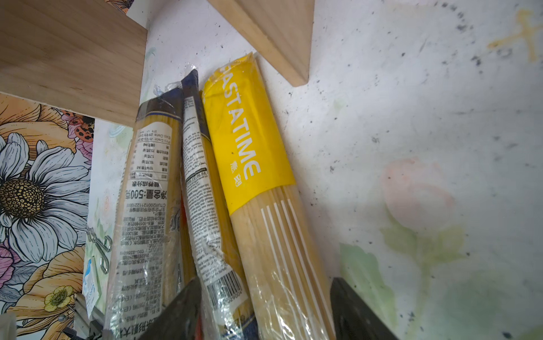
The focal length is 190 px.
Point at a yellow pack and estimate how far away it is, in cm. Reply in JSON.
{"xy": [264, 176], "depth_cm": 14.9}
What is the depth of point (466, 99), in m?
0.11
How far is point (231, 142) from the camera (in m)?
0.17
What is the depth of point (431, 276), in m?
0.11
